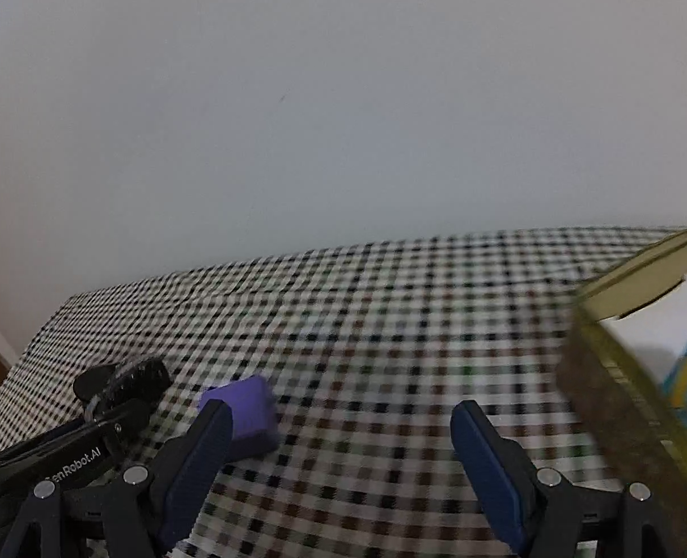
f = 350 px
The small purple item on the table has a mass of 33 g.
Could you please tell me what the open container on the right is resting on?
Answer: The open container is resting on a checked cloth.
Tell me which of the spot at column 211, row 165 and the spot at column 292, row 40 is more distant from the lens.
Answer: My answer is the spot at column 211, row 165.
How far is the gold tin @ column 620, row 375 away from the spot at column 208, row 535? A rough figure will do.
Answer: My estimate is 18 centimeters.
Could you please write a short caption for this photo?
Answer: A robot gripper reaches over a table with a purple block and an open gold-coloured container.
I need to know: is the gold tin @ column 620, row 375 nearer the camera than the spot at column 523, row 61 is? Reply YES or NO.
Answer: YES
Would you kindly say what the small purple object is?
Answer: A purple block
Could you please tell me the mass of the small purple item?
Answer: The small purple item has a mass of 33 g.
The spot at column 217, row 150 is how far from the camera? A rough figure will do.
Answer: 28 centimeters from the camera.
